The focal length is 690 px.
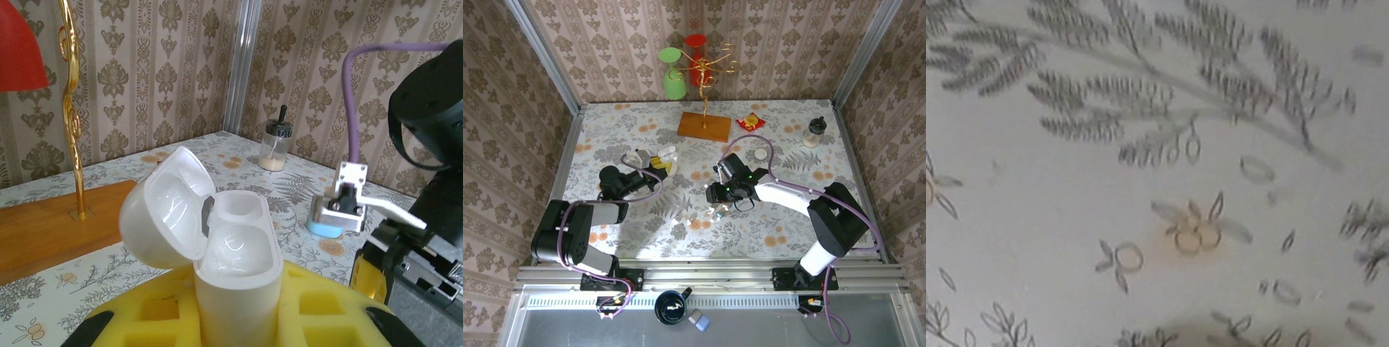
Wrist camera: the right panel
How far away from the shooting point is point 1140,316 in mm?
142

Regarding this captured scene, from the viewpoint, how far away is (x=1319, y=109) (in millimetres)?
131

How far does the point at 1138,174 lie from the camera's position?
0.460 ft

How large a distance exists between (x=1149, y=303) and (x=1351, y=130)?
50 millimetres

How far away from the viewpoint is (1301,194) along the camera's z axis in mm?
133

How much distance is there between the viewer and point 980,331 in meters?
0.152

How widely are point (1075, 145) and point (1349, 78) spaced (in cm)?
5.3

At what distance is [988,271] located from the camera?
15.0 centimetres

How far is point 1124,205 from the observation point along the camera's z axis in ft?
0.464

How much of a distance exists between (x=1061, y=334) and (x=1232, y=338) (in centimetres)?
3.6

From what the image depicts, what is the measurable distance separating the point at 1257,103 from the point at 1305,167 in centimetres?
1.4

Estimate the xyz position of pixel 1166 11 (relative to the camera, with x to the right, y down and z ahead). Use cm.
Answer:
(0.2, -3.1, 13.7)

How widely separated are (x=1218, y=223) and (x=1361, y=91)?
35 millimetres

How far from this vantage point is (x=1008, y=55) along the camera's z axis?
146 millimetres

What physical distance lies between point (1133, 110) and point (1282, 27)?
31 mm

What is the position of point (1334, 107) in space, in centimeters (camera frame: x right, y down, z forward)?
(3.1, -1.2, 13.1)

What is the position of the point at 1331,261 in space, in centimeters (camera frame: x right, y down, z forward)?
(3.1, 1.6, 13.2)

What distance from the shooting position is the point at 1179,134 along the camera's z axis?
0.452ft

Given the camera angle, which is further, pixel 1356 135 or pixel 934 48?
pixel 934 48
